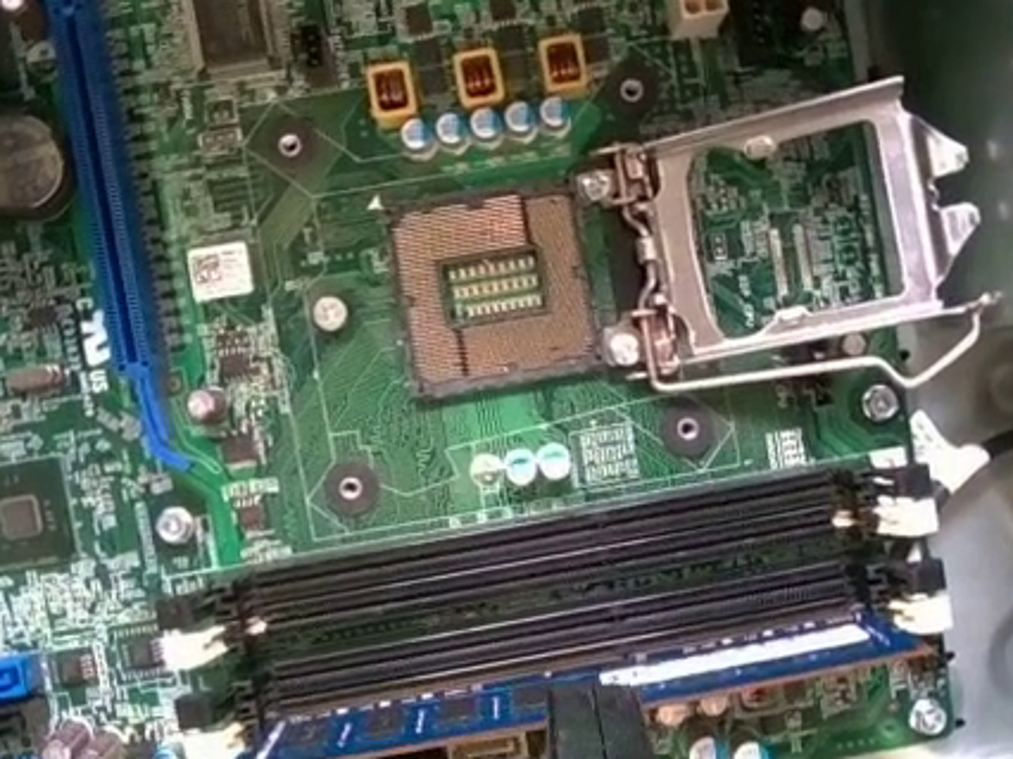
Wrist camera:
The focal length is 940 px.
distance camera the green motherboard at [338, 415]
About 206 mm
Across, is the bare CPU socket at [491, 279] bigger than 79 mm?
No
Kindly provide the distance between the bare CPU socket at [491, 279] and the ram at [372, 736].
About 97 mm
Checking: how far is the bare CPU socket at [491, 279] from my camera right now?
About 205 mm
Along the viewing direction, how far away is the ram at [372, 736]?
About 181 mm
